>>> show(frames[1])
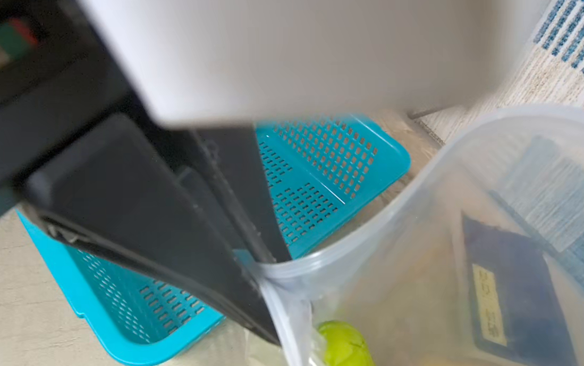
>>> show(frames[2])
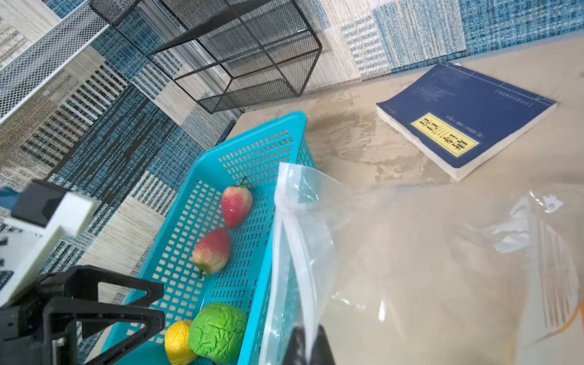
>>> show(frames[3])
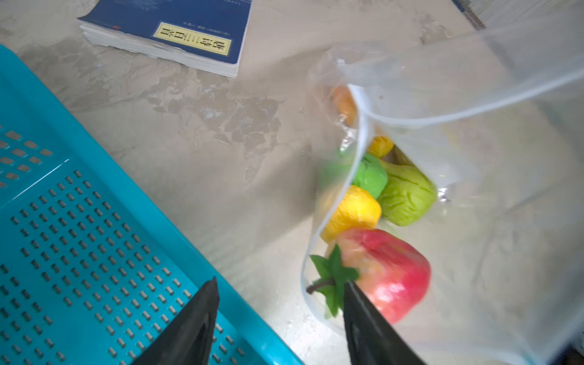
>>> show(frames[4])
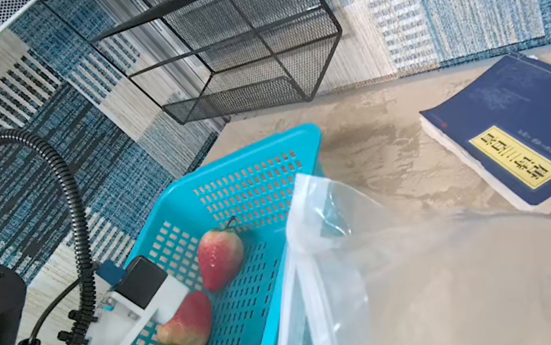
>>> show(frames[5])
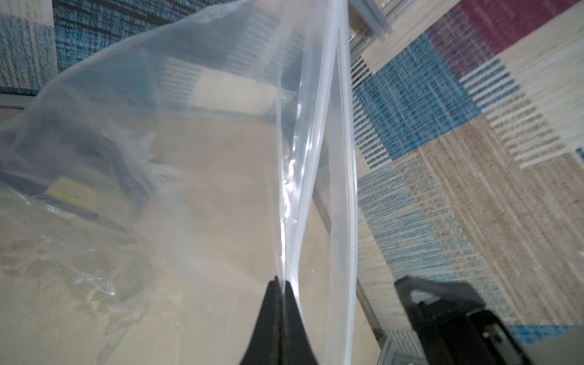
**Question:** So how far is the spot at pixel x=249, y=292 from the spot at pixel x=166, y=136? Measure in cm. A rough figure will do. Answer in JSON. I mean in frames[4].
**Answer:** {"value_cm": 46}

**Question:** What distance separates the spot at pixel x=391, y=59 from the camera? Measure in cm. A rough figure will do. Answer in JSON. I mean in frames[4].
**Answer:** {"value_cm": 60}

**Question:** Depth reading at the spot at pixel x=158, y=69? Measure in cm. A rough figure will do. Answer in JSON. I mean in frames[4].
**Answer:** {"value_cm": 86}

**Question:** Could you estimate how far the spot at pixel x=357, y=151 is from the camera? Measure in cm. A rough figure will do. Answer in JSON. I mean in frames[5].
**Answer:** {"value_cm": 61}

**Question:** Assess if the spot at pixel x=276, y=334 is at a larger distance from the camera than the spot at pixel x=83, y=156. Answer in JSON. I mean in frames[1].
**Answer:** {"value": true}

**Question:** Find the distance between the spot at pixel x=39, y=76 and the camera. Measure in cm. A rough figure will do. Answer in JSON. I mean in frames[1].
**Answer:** {"value_cm": 7}

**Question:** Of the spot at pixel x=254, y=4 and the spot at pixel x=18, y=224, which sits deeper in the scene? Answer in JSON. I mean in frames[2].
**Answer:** {"value": "spot at pixel x=254, y=4"}

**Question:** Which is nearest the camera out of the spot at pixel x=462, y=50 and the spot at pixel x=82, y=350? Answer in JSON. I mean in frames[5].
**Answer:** {"value": "spot at pixel x=82, y=350"}

